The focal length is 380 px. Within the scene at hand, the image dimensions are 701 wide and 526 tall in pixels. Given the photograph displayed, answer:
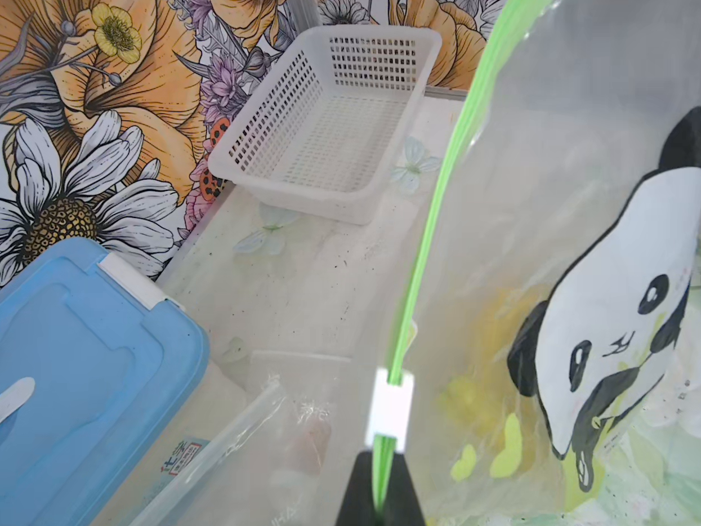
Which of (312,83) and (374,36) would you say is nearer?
(374,36)

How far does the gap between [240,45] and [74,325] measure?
0.516 metres

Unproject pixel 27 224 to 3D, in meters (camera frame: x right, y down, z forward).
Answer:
(-0.375, -0.042, 0.480)

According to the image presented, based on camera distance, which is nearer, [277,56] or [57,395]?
[57,395]

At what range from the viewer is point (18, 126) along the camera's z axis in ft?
1.471

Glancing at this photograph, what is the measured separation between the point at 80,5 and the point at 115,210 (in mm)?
232

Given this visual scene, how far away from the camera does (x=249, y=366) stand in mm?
501

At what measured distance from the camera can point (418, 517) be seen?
0.071m

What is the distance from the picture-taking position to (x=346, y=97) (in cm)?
73.1

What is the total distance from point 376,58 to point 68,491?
0.670 metres

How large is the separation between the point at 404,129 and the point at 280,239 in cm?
24.2

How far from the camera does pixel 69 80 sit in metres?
0.477

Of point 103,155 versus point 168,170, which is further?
point 168,170

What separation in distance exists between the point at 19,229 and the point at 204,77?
0.323m

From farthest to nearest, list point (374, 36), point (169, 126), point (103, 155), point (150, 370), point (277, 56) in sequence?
point (277, 56)
point (374, 36)
point (169, 126)
point (103, 155)
point (150, 370)

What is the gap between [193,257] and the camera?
0.625 m

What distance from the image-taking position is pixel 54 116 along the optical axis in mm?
474

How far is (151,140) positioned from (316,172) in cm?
24.3

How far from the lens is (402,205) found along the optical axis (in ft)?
1.876

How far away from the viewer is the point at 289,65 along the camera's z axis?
668 millimetres

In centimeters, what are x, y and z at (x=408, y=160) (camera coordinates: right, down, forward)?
(9.8, -15.9, 61.7)

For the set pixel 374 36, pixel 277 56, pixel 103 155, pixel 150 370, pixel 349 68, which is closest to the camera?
pixel 150 370

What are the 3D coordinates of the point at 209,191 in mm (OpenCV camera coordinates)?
(-244, -120, 694)
